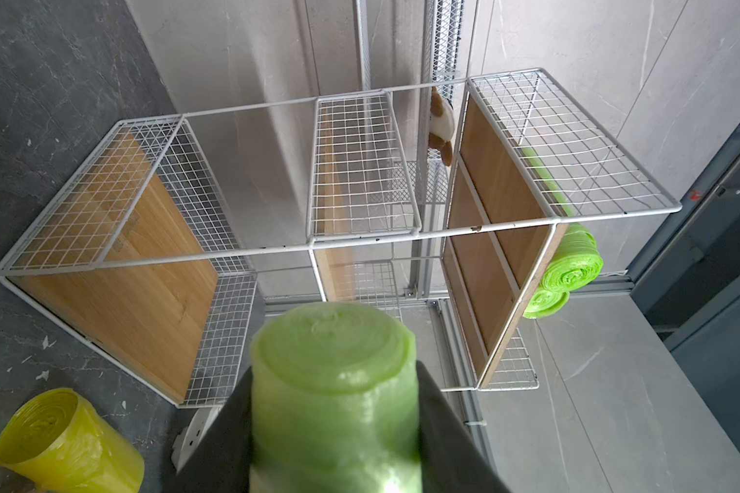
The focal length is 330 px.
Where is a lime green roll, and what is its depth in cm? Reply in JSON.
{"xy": [334, 376], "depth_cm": 6.6}
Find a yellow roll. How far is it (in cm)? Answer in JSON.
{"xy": [59, 445], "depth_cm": 23.4}
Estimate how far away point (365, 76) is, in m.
0.384
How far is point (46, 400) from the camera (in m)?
0.257
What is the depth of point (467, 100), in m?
0.365
